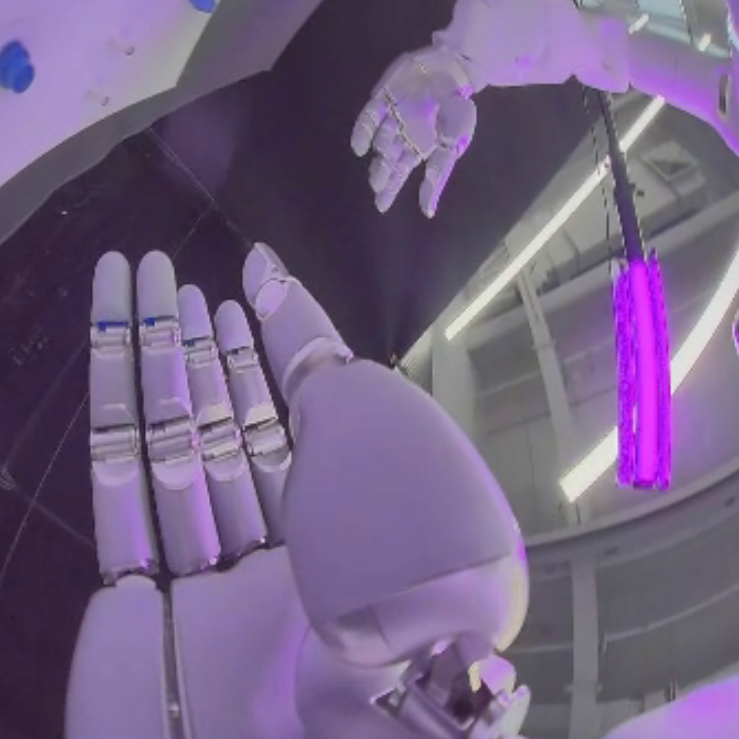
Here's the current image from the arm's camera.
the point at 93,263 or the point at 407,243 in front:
the point at 93,263
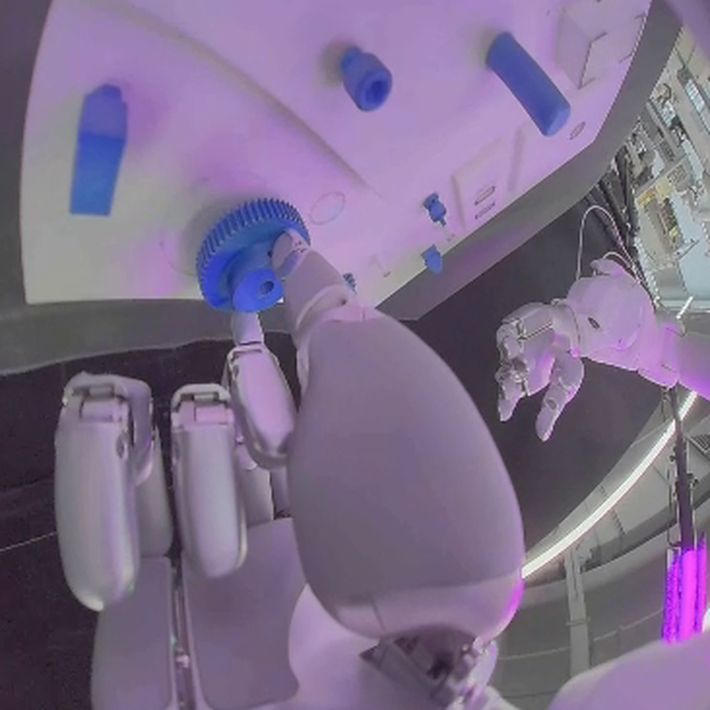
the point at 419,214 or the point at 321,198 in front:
the point at 321,198
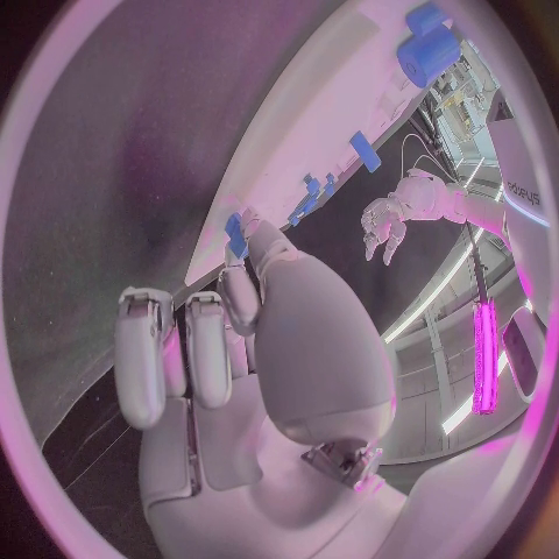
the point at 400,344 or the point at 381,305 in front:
the point at 381,305
